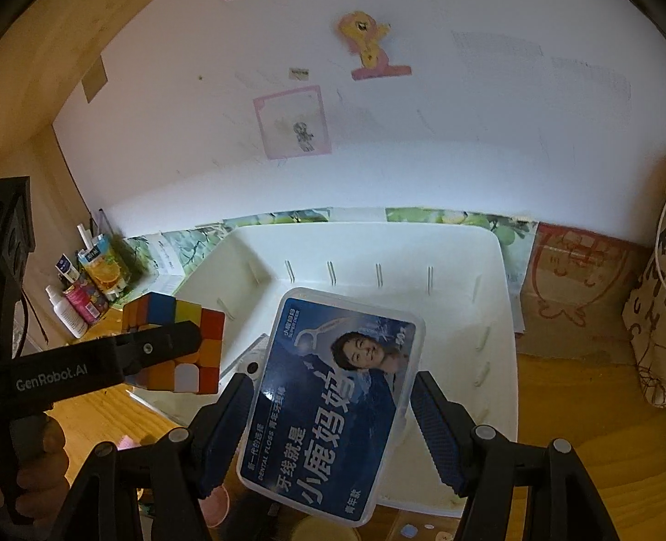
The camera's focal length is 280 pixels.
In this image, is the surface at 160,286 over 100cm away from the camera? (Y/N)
N

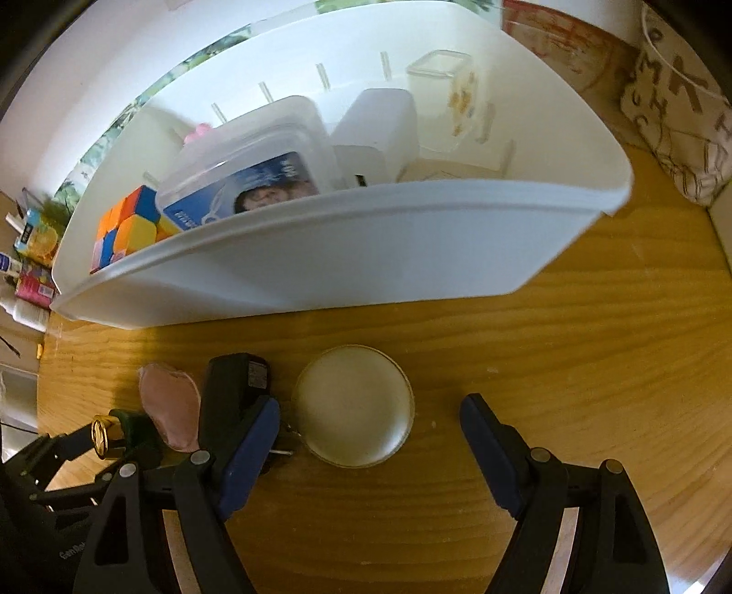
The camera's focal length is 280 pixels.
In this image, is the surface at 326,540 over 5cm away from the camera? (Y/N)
Y

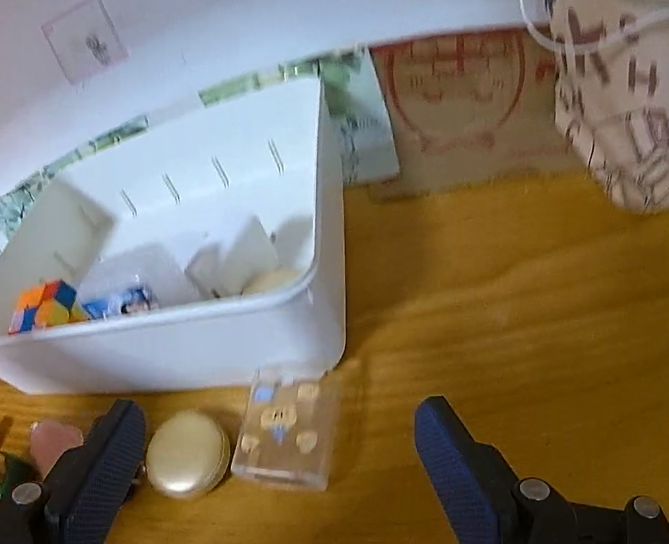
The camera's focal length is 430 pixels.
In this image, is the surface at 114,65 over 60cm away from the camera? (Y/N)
N

